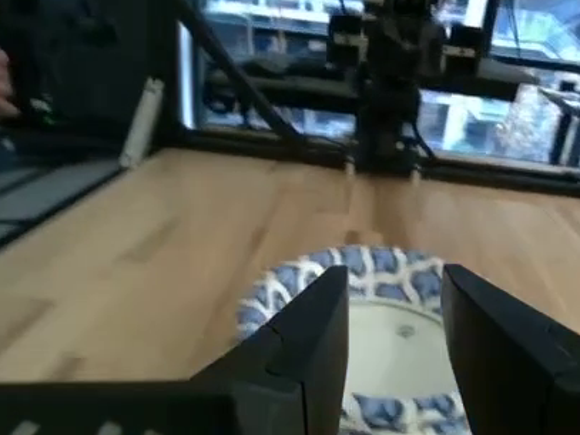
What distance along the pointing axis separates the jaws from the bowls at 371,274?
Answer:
The bowls at 371,274 is 9.0 in ahead.
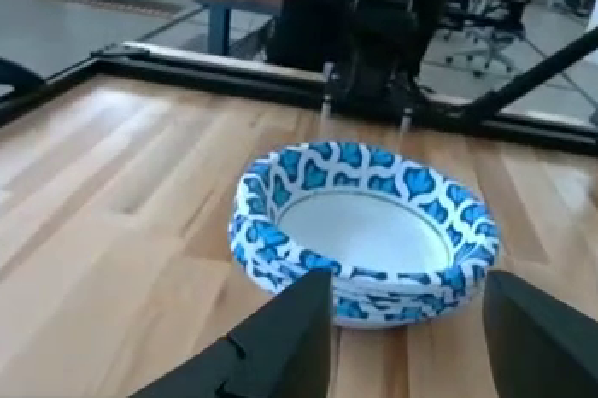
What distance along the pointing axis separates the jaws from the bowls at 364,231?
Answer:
The bowls at 364,231 is 12.2 in ahead.
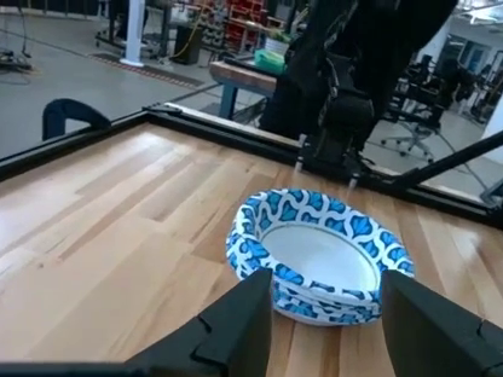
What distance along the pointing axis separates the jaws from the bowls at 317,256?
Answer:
The bowls at 317,256 is 11.9 in ahead.
